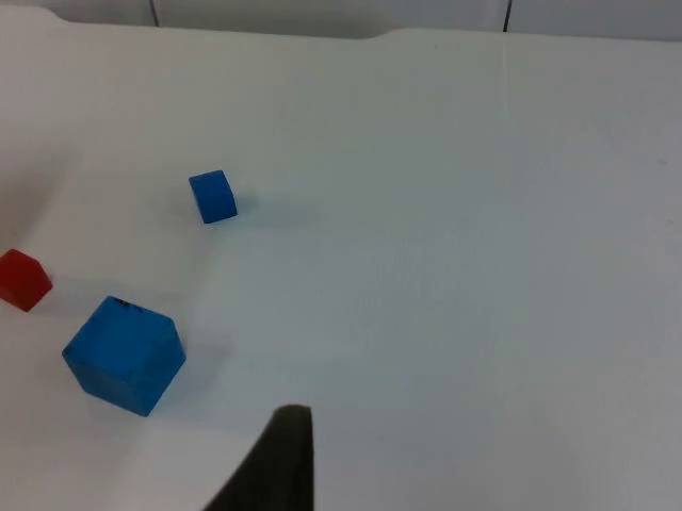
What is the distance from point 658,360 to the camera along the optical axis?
1.459 feet

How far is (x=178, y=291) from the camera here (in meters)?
0.49

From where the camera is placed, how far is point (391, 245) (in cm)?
51.6

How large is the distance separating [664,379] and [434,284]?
166 millimetres

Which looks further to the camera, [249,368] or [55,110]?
[55,110]

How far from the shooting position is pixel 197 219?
1.760ft

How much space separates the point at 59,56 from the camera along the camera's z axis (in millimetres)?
691

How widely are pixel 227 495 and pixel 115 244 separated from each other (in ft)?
1.54

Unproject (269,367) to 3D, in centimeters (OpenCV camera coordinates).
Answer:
(-4.8, 6.5, 44.6)

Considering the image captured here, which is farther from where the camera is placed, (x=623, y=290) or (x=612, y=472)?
(x=623, y=290)

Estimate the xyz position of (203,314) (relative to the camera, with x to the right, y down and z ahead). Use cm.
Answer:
(-10.0, 3.0, 47.5)

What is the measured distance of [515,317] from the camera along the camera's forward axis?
47.0 cm

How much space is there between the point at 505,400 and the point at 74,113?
47.9 cm

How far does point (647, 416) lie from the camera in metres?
0.42

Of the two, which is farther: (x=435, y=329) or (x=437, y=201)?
(x=437, y=201)

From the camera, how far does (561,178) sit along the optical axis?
1.848 feet

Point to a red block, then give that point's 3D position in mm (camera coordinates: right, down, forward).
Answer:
(22, 278), at (-224, 3, 464)

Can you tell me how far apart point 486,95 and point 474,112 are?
0.03 m
